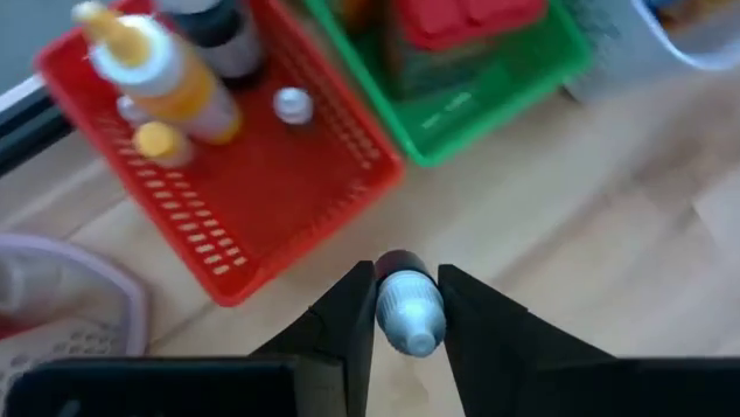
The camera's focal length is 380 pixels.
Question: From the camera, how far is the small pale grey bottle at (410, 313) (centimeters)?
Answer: Close to 8.5 centimeters.

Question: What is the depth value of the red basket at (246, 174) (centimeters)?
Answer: 23.8 centimeters from the camera.

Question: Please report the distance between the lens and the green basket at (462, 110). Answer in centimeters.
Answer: Somewhere near 25.0 centimeters.

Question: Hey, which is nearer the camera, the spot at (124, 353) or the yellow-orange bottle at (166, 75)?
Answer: The yellow-orange bottle at (166, 75) is closer.

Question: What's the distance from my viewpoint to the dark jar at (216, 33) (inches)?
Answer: Its depth is about 6.8 inches.

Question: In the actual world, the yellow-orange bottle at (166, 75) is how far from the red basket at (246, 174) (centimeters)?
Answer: approx 9.4 centimeters

